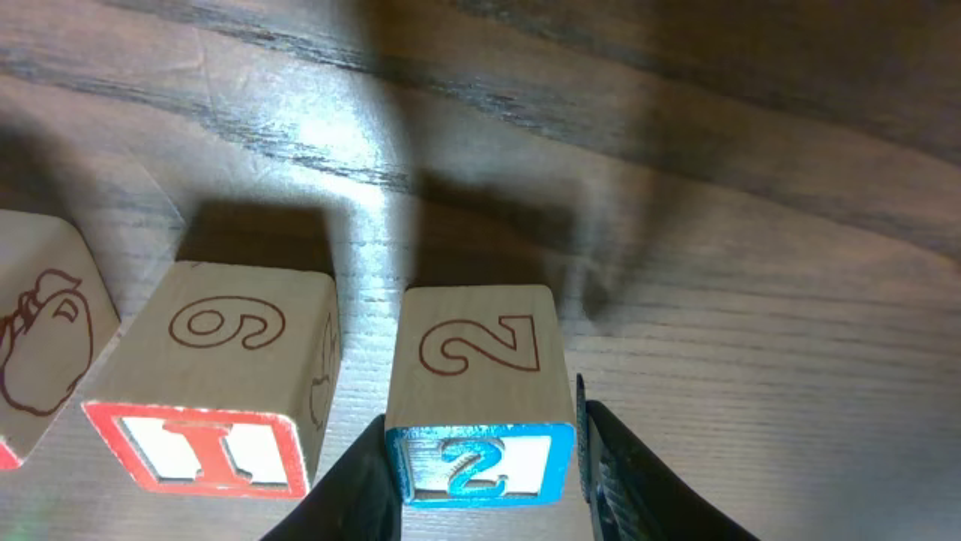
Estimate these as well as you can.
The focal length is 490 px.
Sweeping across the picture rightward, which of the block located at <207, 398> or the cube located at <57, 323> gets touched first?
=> the cube
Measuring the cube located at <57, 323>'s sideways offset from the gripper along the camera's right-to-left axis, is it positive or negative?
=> positive
